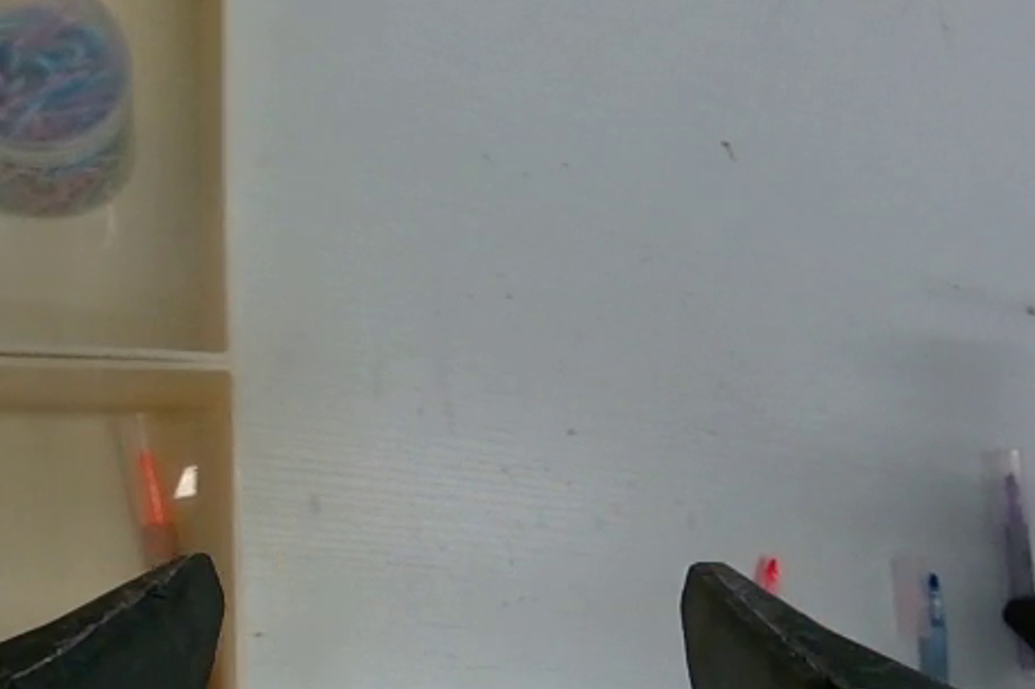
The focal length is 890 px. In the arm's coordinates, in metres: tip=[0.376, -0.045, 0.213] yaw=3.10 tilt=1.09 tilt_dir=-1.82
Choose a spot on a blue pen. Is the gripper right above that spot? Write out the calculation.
Blue pen: at (936, 635)
Going straight down, the gripper lands at: (273, 602)
Offset right in the image: about 0.319 m
Offset up in the image: about -0.012 m
Image right, in the arm's axes = (cos(yaw), sin(yaw)) = (cos(3.10), sin(3.10)) = (-0.999, 0.042)
Image up, in the arm's axes = (-sin(yaw), cos(yaw)) = (-0.042, -0.999)
Move = offset right * image right + offset up * image up = 0.319 * (-0.999, 0.042) + (-0.012) * (-0.042, -0.999) = (-0.318, 0.025) m
New position = tip + move = (0.376, -0.045) + (-0.318, 0.025) = (0.058, -0.020) m
Length of the move = sqrt((-0.318)^2 + 0.025^2) = 0.319 m
Lined up (within 0.02 m)? 0.319 >= 0.02, so no
